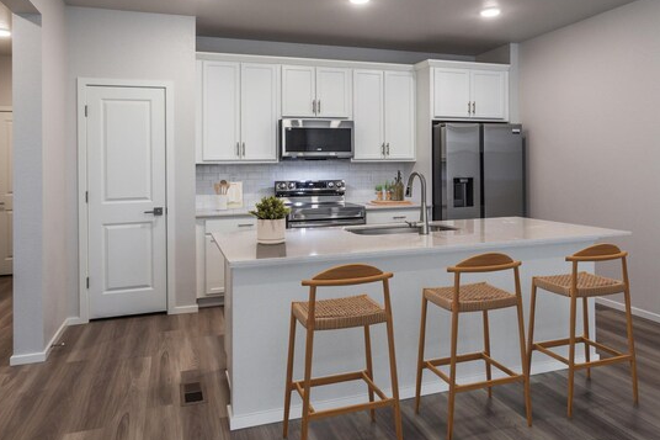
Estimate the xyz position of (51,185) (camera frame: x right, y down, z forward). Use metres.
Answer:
(-2.01, -0.25, 3.83)

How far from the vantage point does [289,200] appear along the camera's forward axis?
5.47 m

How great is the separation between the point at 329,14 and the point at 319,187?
1.76 metres

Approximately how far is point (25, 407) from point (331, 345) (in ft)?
5.52

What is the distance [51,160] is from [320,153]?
7.97ft

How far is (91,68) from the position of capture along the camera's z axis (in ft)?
14.7

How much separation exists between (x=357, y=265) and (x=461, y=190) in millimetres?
3332

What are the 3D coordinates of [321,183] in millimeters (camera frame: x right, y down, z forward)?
(-85, -395, 5651)

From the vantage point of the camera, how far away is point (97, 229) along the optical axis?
14.9ft

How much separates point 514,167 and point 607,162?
97cm

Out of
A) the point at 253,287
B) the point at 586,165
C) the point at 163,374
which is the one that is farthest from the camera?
the point at 586,165

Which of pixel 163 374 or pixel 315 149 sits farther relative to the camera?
pixel 315 149

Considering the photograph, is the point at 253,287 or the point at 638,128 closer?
the point at 253,287

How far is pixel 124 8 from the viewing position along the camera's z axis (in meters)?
4.45

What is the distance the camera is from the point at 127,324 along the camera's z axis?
4.44 metres

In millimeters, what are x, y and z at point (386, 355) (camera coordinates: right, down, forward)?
(307, 741, 2864)

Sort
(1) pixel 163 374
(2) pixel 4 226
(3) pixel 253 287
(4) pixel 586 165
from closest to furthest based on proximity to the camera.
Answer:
(3) pixel 253 287
(1) pixel 163 374
(4) pixel 586 165
(2) pixel 4 226

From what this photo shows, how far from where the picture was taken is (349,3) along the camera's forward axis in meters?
4.39

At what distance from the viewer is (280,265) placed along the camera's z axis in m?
2.63

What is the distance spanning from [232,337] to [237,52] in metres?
3.70

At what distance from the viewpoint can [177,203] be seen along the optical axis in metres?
4.71

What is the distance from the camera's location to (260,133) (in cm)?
518
